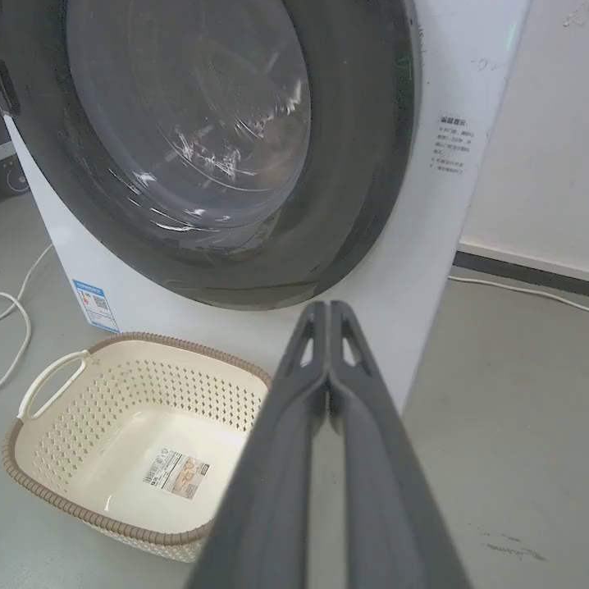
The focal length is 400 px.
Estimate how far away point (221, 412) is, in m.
0.628
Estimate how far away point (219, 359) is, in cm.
57.1
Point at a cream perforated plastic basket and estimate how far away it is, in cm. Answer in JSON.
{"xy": [125, 448], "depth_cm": 60.9}
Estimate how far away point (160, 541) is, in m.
0.387
